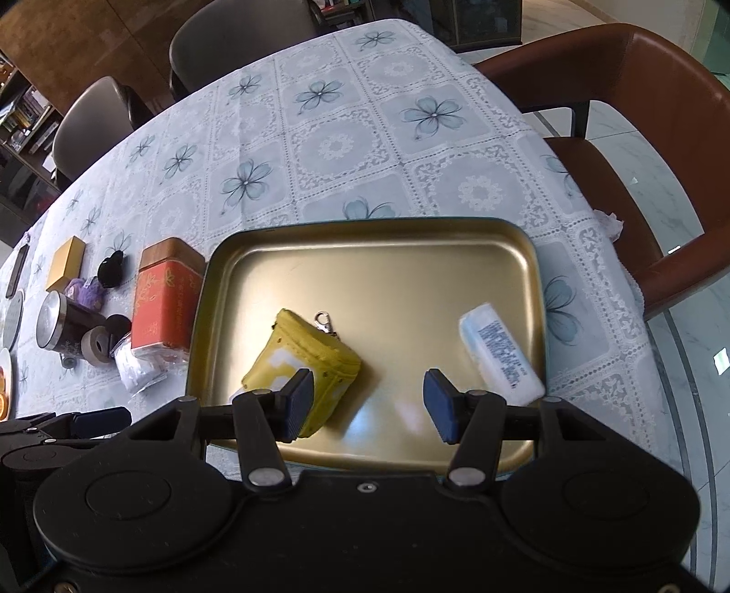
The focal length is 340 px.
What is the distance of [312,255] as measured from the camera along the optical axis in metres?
0.325

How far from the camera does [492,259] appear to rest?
28.5 centimetres

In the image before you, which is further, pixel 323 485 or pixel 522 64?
pixel 522 64

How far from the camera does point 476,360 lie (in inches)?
9.05

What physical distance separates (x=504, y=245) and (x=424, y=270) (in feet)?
0.250

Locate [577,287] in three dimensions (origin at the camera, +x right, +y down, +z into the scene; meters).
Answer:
(0.185, -0.010, 0.262)

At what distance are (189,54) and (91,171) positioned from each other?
1.807ft

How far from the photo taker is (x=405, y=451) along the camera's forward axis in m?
0.247

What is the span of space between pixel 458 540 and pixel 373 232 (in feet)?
0.920

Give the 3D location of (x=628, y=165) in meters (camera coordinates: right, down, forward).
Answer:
(1.121, -0.573, 1.069)

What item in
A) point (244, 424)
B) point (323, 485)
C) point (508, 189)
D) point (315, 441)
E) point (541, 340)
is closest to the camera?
point (323, 485)

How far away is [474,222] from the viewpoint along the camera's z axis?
10.79 inches

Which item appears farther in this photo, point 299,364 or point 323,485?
point 299,364

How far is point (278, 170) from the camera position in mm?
389

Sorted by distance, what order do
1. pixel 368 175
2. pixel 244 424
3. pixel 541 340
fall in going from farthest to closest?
pixel 368 175, pixel 541 340, pixel 244 424

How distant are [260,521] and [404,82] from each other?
0.496m

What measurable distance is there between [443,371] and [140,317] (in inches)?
11.24

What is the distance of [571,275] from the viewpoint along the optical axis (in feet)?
0.875

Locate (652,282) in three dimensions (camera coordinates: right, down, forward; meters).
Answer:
(0.348, -0.019, 0.310)

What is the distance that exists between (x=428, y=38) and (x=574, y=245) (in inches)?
16.90

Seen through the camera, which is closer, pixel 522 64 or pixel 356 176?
pixel 356 176

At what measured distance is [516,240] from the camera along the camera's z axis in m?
0.272

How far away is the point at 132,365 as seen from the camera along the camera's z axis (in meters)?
0.306
